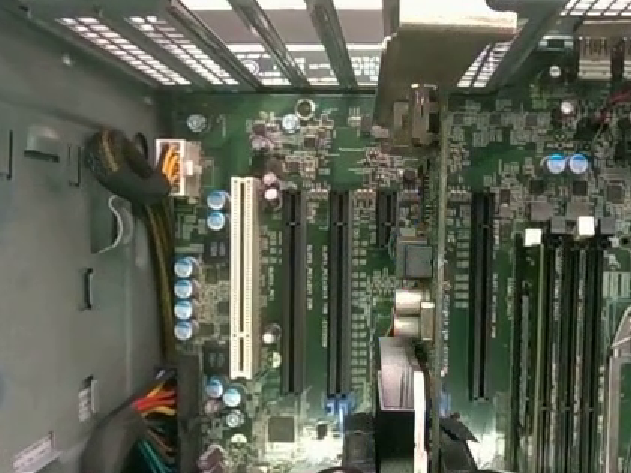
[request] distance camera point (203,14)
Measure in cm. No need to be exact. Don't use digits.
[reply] Seventeen centimetres.
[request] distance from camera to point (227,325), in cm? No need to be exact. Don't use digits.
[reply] Twenty-seven centimetres.
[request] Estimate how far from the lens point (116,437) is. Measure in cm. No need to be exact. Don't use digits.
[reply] Twenty-one centimetres.
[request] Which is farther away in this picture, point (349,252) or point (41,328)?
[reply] Point (349,252).
